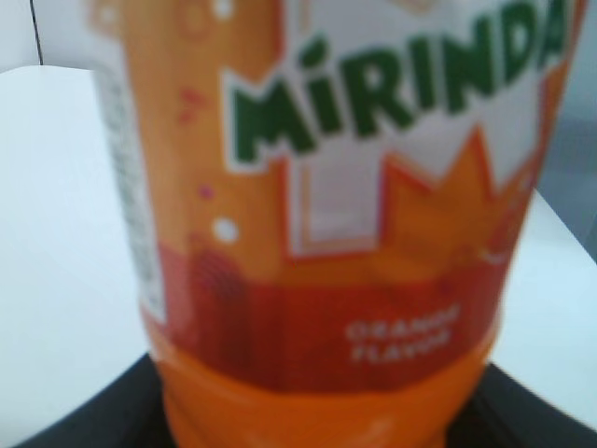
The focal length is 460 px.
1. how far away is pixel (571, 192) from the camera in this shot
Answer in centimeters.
Roughly 55.1 centimeters from the viewpoint.
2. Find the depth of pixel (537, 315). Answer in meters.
Its depth is about 0.281 meters.
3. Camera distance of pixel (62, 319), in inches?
Depth: 9.5 inches.
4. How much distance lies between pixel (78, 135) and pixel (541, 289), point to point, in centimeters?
approx 38.0 centimeters
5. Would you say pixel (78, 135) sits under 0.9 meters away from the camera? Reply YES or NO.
YES
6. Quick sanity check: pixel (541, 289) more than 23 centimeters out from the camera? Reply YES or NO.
YES
